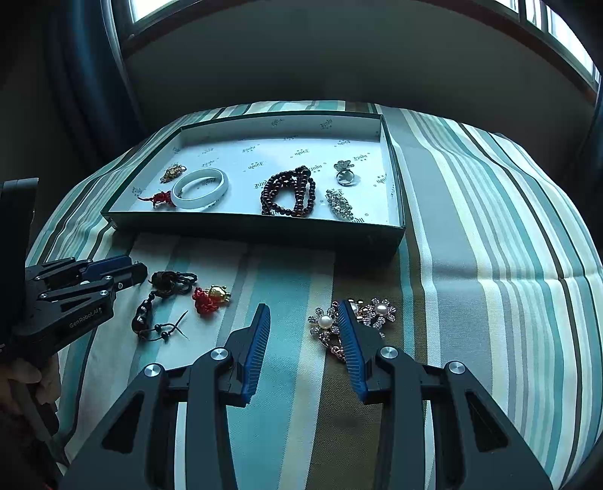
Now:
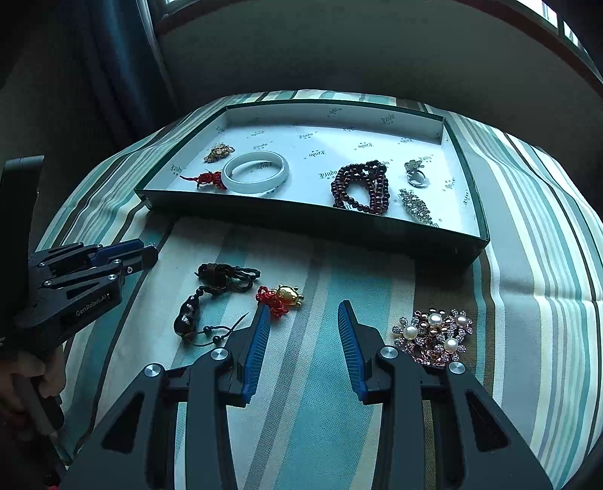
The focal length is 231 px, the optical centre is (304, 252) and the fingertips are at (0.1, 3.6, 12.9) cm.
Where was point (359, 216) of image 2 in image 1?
[282, 220]
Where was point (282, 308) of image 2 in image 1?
[211, 305]
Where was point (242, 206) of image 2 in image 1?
[188, 221]
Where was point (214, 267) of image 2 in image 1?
[161, 274]
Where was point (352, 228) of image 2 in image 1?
[277, 232]
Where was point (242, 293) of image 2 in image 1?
[184, 295]
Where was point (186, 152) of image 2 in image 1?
[145, 174]
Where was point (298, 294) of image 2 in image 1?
[226, 292]
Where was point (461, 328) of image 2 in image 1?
[381, 316]
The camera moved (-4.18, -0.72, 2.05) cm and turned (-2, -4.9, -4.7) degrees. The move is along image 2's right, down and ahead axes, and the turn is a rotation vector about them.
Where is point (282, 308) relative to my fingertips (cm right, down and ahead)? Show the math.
Match in image 1: (211, 305)
Lens distortion: too large to triangulate
Depth by eye ≈ 13.7 cm
Right of the camera = (x - centre x) · depth / focal length = (282 - 304) · 13.7 / 231 = -1.3 cm
Down from the camera = (y - centre y) · depth / focal length = (308 - 252) · 13.7 / 231 = 3.3 cm
From the fingertips = (right, down, depth) - fingertips = (-1.3, 3.3, 13.7) - (0.1, 3.6, 12.9) = (-1.4, -0.3, 0.8) cm
Between the fingers? maybe
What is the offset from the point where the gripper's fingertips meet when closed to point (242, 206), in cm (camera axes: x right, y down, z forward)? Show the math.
Match in image 1: (188, 221)
Lens distortion: too large to triangulate
Depth by eye ≈ 16.8 cm
Right of the camera ≈ -4.7 cm
Down from the camera ≈ -3.4 cm
From the fingertips = (right, down, depth) - fingertips = (-4.7, -3.4, 16.8) - (0.1, 3.6, 12.9) = (-4.8, -7.0, 3.9) cm
Between the fingers? no
